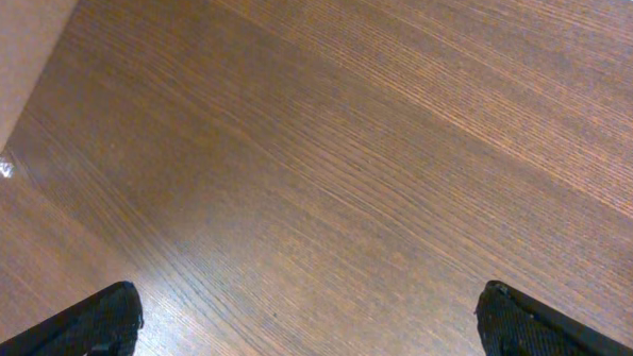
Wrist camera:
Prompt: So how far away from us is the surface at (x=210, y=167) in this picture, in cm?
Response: Somewhere near 34.3 cm.

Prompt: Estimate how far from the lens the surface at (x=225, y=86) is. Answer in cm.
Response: 34.4 cm.

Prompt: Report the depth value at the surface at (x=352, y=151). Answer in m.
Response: I'd estimate 0.313 m.

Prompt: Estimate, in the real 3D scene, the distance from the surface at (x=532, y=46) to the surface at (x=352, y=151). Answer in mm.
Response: The distance is about 173 mm.

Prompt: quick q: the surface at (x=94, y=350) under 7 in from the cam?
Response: Yes

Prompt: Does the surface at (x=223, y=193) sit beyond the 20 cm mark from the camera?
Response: Yes

